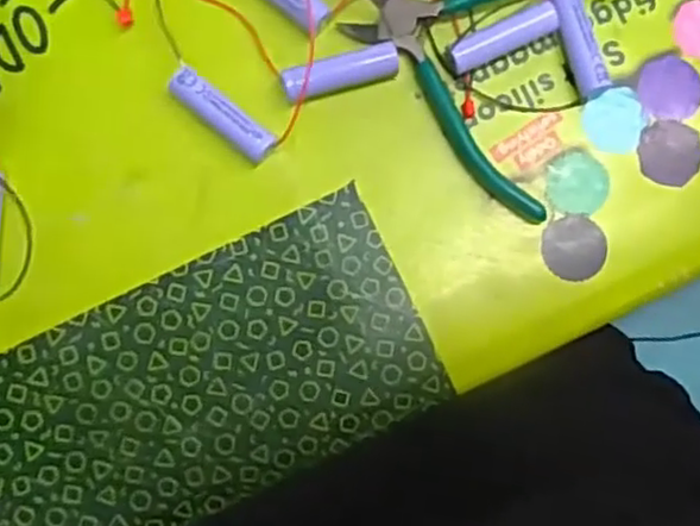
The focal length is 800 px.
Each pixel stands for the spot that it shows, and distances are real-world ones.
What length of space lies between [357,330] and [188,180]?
3.90 inches

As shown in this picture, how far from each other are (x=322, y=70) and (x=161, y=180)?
0.086 m

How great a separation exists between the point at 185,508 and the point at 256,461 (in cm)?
3.7

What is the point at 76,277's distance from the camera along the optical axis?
35.9cm

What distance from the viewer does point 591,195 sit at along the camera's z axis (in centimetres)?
34.9

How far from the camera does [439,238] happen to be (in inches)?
13.85

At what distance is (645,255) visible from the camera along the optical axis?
1.137 ft

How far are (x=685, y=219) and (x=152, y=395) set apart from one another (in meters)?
0.245

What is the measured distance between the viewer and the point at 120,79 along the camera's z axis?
361 mm

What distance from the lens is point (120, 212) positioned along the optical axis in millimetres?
361

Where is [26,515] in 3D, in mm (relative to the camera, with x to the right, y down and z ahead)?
(-136, 108, 353)

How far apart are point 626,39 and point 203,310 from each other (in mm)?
223

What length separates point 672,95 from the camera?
1.151ft

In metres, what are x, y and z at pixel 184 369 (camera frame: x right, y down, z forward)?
(-0.070, 0.046, 0.354)

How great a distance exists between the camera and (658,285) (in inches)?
13.70

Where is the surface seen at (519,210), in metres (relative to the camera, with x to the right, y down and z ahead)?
(0.075, -0.023, 0.347)

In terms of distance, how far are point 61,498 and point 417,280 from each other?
0.585 feet

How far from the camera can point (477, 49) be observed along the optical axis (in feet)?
1.130
